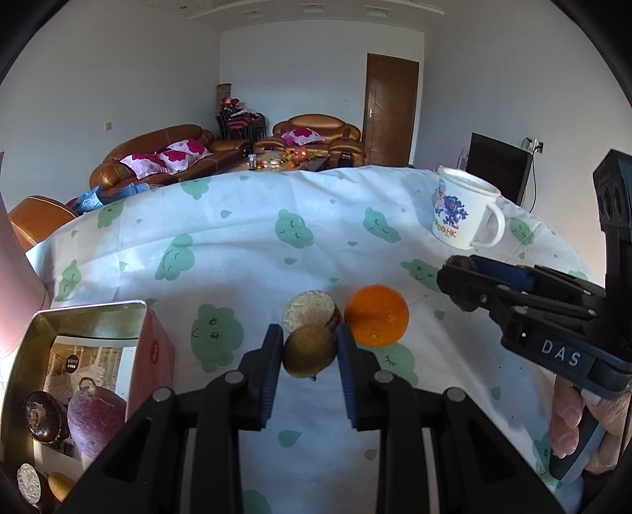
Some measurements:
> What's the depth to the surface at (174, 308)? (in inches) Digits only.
7.6
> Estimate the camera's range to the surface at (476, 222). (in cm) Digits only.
26.2
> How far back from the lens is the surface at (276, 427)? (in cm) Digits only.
12.2
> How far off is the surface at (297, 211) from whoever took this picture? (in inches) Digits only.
12.2
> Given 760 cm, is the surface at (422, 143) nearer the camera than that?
Yes.
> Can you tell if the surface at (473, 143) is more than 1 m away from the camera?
Yes.
